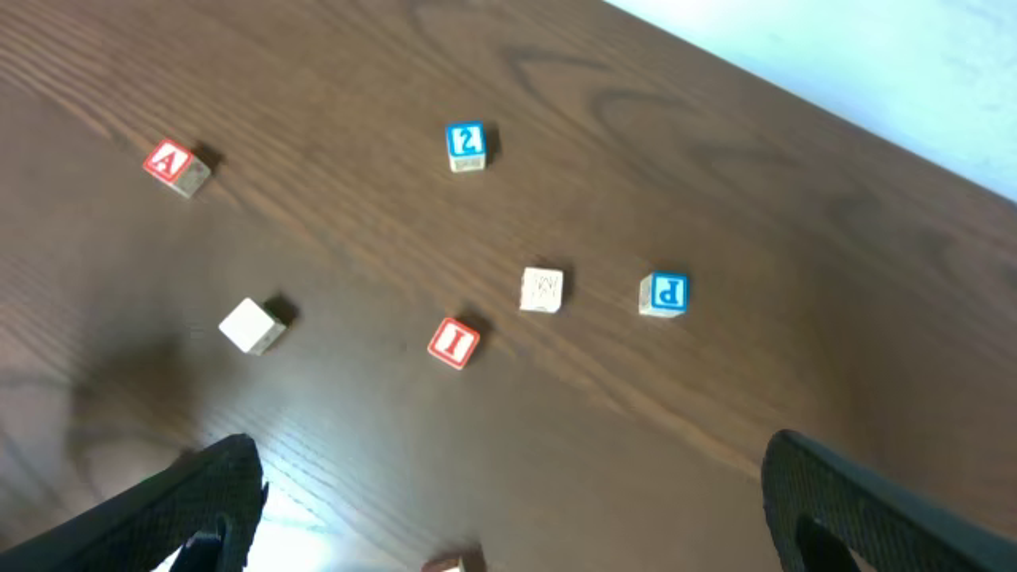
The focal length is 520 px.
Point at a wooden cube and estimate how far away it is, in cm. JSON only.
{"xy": [175, 166], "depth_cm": 40.9}
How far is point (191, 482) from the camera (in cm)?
7.6
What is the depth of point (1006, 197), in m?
0.485
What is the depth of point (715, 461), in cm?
41.5
